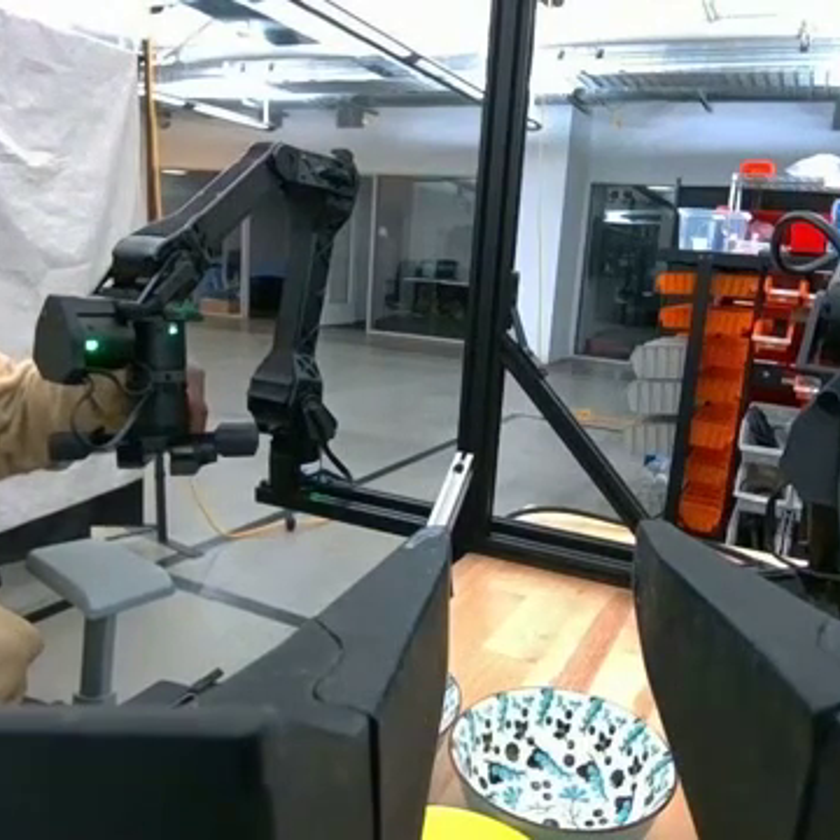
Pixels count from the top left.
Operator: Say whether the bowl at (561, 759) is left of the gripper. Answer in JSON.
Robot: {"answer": false}
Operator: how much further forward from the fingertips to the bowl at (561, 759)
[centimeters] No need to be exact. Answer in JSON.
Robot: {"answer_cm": 25}
